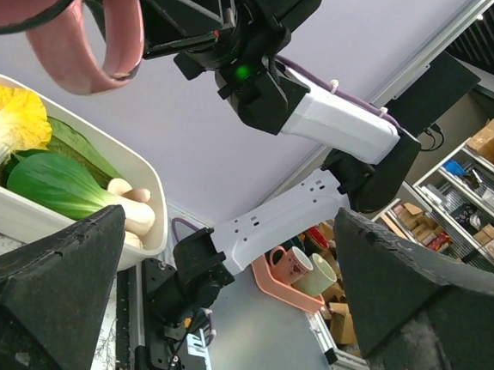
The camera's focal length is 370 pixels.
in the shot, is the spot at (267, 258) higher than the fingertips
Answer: no
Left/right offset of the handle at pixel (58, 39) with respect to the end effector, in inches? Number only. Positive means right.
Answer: -1.9
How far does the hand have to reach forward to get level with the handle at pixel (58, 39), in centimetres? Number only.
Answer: 1.8
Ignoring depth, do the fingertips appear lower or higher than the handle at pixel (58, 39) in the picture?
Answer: lower
